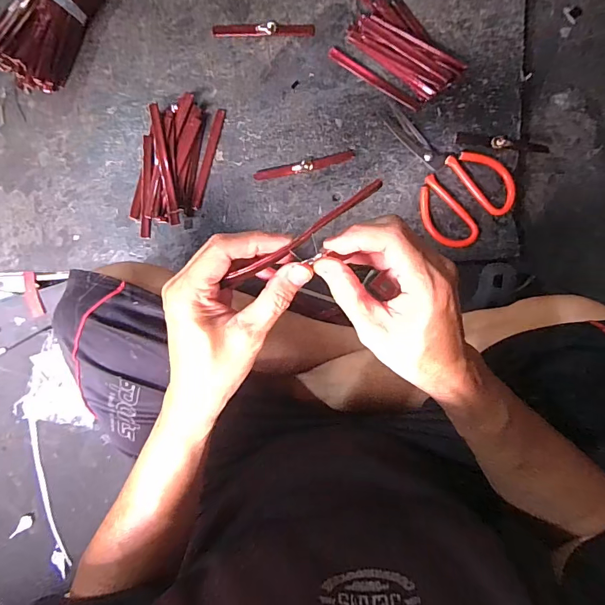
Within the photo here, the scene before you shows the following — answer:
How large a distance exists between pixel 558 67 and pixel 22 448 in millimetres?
954

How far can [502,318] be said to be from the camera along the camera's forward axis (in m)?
0.451

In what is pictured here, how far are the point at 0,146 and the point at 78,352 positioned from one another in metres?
0.414

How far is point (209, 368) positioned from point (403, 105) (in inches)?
18.84

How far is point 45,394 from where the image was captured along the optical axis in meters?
0.593

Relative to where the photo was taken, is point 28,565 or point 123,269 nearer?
point 123,269

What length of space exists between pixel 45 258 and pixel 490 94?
0.682 meters

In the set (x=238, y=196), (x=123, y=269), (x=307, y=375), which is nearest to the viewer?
(x=123, y=269)

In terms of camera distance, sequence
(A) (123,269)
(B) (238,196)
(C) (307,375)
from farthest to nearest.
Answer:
(B) (238,196) → (C) (307,375) → (A) (123,269)

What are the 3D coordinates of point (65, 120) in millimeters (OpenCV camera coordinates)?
(-351, -270, 601)

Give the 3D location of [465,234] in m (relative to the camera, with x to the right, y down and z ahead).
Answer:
(0.230, -0.096, 0.572)

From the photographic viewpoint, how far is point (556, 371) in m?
0.404

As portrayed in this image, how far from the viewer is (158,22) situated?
576mm

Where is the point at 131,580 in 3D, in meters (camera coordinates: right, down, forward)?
(-0.134, 0.218, 0.318)

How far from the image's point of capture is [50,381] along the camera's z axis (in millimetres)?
592

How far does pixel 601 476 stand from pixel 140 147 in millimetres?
659

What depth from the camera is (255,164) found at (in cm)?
58.8

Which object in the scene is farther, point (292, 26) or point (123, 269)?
point (292, 26)

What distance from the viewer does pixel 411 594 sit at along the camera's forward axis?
0.799 feet

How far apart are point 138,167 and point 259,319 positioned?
0.435 meters

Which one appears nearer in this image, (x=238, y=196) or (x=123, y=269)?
(x=123, y=269)

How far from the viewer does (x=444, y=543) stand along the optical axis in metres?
0.282

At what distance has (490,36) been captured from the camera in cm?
54.4
